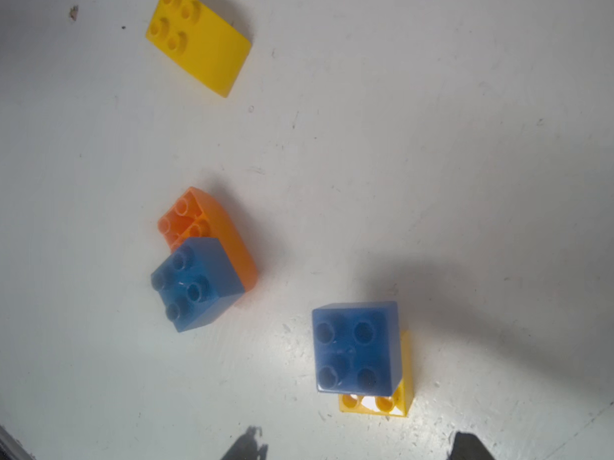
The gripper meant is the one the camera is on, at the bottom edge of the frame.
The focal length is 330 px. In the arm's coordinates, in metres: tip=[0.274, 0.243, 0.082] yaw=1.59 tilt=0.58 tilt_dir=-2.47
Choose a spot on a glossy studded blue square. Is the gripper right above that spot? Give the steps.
Glossy studded blue square: pixel (354, 347)
Where the gripper would land: (365, 408)
Error right in the image ~ -0.005 m
Error up in the image ~ 0.019 m
Image right, in the arm's axes = (cos(yaw), sin(yaw)) = (cos(1.59), sin(1.59)) = (-0.019, 1.000)
Image up, in the arm's axes = (-sin(yaw), cos(yaw)) = (-1.000, -0.019)
Move = error right * image right + error up * image up = -0.005 * (-0.019, 1.000) + 0.019 * (-1.000, -0.019) = (-0.019, -0.005) m
Goal = tip + move = (0.274, 0.243) + (-0.019, -0.005) = (0.255, 0.238) m
Length of the move = sqrt((-0.019)**2 + (-0.005)**2) = 0.01965 m
Lined up (within 0.02 m)? 0.01965 < 0.02, so yes
